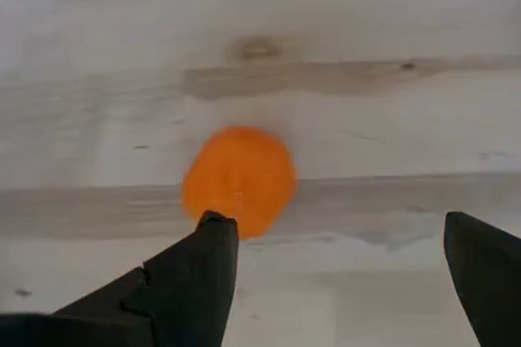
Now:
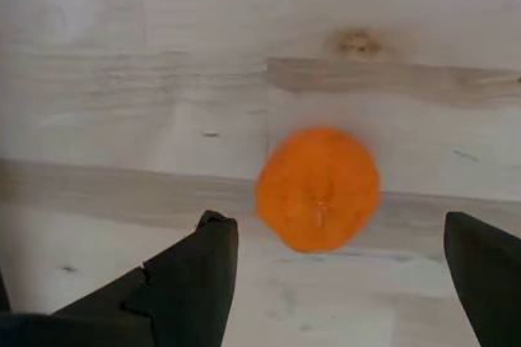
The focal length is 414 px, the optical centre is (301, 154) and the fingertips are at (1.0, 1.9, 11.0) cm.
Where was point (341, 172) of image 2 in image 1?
[258, 166]
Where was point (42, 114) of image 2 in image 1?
out of view
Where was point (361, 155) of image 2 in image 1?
[275, 149]
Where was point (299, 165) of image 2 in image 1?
[220, 164]
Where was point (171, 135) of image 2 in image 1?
[103, 152]
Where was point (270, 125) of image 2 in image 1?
[191, 132]
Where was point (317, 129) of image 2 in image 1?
[233, 130]
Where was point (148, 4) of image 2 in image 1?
[65, 34]
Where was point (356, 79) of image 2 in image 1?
[261, 82]
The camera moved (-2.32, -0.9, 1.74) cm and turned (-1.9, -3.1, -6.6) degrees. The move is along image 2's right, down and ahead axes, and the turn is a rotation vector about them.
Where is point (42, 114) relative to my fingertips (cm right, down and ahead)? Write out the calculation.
In image 1: out of view, so can't triangulate
Depth ≈ 17.6 cm
Right of the camera = (x − centre x) × depth / focal length = (42 − 301) × 17.6 / 414 = -11.0 cm
Down from the camera = (y − centre y) × depth / focal length = (114 − 154) × 17.6 / 414 = -1.7 cm
Offset = (right, down, depth) − fingertips = (-11.0, -1.7, 17.6) − (1.0, 1.9, 11.0) = (-12.0, -3.6, 6.6) cm
Is that point where the fingertips would close? no
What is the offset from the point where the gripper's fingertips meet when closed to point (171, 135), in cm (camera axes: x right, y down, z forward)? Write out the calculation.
In image 1: (103, 152)
Lens distortion: small
With the camera's turn undone = (103, 152) rotated by (1.9, 3.1, 6.6) degrees = (132, 118)
Shift in x = 132 − 171 = -39 px
Pixels from centre = 132 − 301 = -169 px
Depth = (focal length × move right − pixels from centre × move ahead) / shift = (414 × (-2.32) − (-169) × 1.74) / (-39) = (-960.48 − (-294.06)) / (-39) = -666.42 / (-39) = 17.1 cm
Right of the camera = (x − centre x) × depth / focal length = (171 − 301) × 17.1 / 414 = -5.4 cm
Down from the camera = (y − centre y) × depth / focal length = (135 − 154) × 17.1 / 414 = -0.8 cm
Offset = (right, down, depth) − fingertips = (-5.4, -0.8, 17.1) − (1.0, 1.9, 11.0) = (-6.4, -2.7, 6.1) cm
Is that point where the fingertips would close? no
